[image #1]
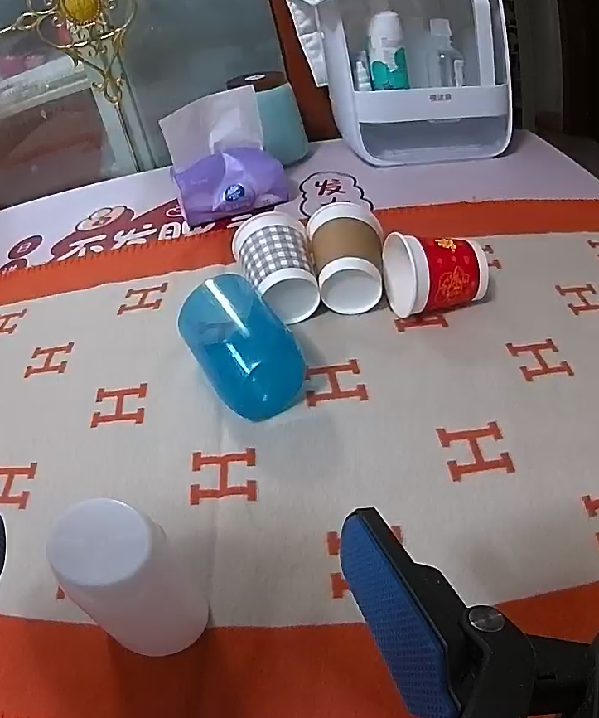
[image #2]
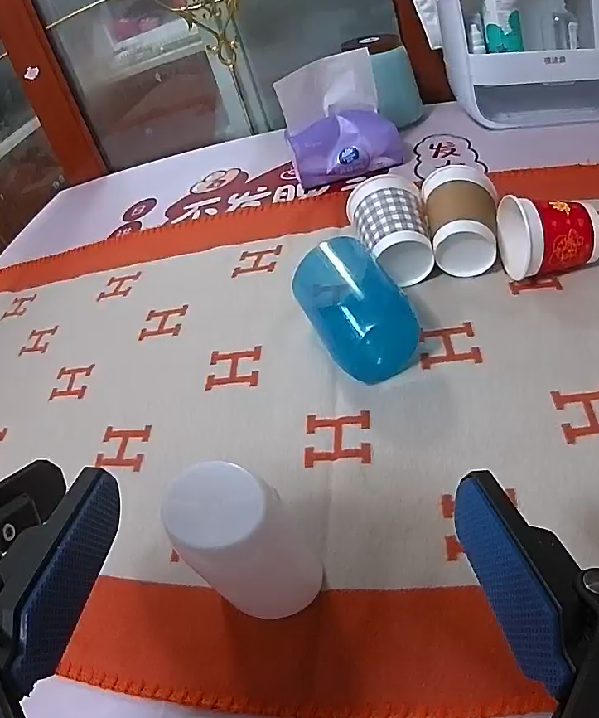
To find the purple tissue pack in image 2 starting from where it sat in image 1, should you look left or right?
right
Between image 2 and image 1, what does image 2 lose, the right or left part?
right
